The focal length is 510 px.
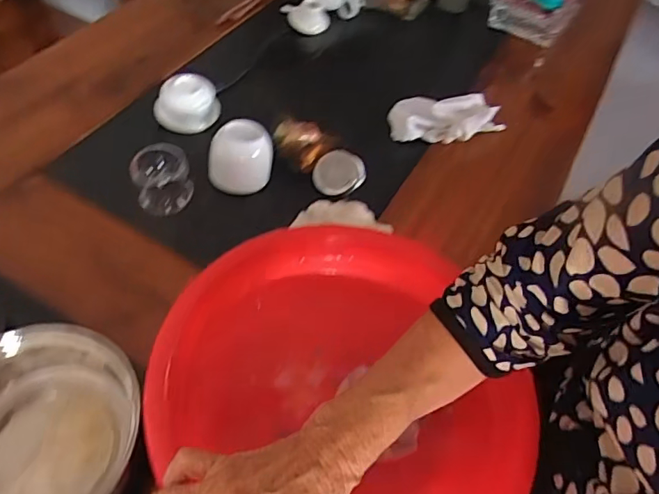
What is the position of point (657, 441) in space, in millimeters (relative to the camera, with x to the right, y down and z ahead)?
(176, 105, 279)

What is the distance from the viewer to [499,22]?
0.90 meters

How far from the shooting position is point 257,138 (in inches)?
24.03

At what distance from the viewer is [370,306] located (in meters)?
0.51

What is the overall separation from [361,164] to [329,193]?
0.188 feet

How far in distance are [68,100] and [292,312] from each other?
467 mm

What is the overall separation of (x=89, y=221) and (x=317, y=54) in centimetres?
51.5

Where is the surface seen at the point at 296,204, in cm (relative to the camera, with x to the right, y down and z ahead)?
(-4.3, -5.5, 65.9)

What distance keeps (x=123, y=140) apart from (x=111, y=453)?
42.3cm

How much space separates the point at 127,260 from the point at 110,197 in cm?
12.3

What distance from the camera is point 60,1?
1.33m

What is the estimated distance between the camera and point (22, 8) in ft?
4.43

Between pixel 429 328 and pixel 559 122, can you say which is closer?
pixel 429 328

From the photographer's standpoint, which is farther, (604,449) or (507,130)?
(507,130)

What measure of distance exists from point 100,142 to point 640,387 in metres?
0.65

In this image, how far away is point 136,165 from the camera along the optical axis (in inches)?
22.41

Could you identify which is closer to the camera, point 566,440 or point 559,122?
point 566,440

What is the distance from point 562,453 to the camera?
417 mm

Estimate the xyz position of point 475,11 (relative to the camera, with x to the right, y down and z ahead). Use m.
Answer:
(0.266, -0.430, 0.937)

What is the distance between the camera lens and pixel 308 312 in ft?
1.65

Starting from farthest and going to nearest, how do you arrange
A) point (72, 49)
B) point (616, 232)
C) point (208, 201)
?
point (72, 49) → point (208, 201) → point (616, 232)

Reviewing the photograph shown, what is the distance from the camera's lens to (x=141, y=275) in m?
0.57

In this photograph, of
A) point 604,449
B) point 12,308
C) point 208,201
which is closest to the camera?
point 604,449
